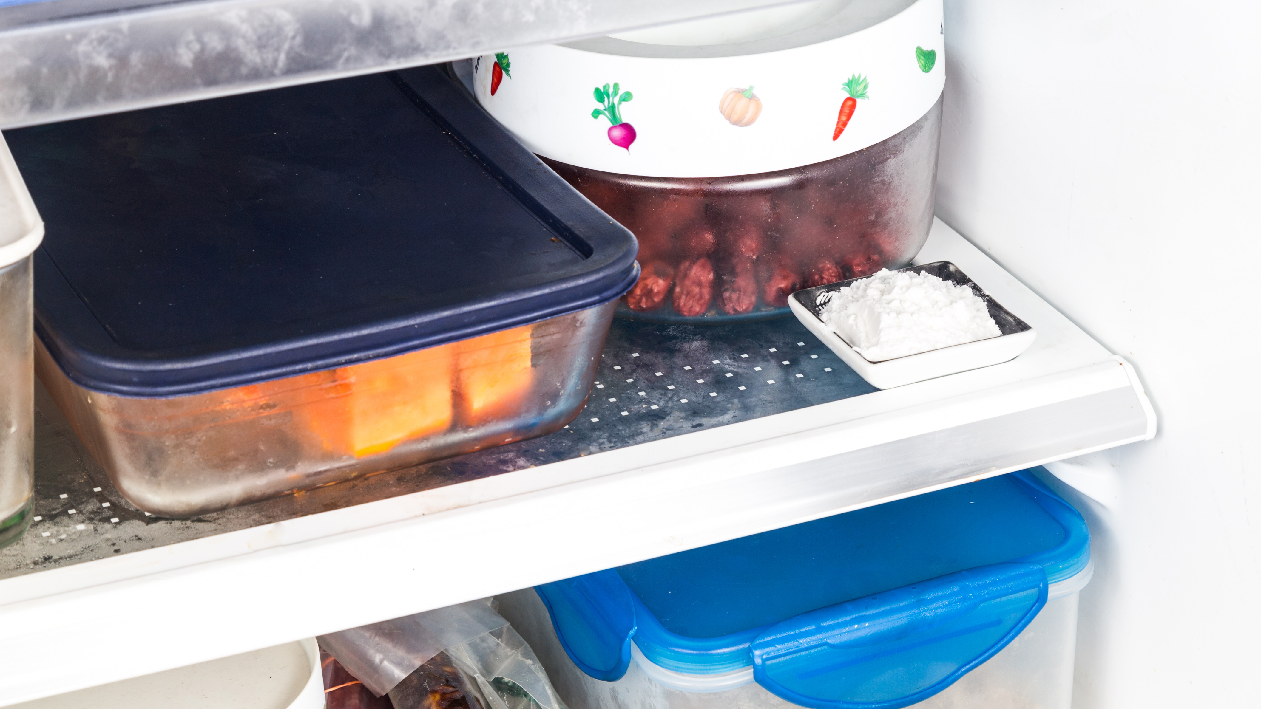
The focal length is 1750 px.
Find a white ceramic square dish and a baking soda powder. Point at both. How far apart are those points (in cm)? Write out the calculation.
White ceramic square dish: pixel (927, 359), depth ≈ 55.9 cm
Baking soda powder: pixel (906, 315), depth ≈ 57.0 cm
Gap in the image plane ≈ 1.5 cm
Depth gap = 57.0 - 55.9 = 1.1 cm
Straight-line distance = √(gap in the image plane² + depth gap²) = √(1.5² + 1.1²) = 1.9 cm
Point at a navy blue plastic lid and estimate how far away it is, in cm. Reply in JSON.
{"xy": [298, 233], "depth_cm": 52.2}
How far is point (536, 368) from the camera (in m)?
0.52
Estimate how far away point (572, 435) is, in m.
0.54
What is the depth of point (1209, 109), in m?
0.53
